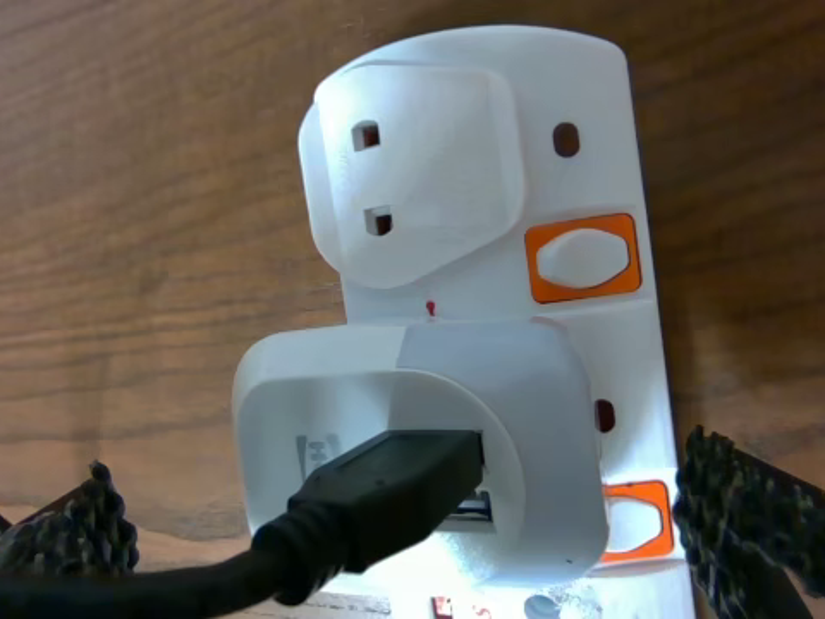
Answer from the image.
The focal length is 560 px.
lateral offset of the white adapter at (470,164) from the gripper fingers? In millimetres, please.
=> right 17
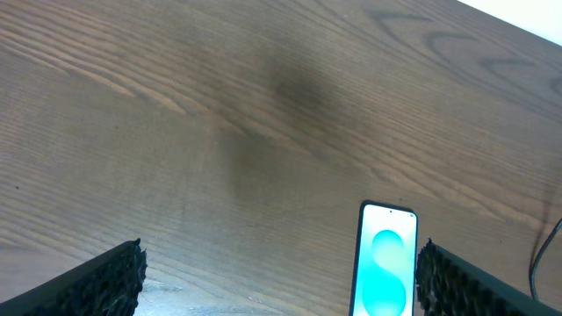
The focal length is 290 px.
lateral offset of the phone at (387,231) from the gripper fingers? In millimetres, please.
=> right 126
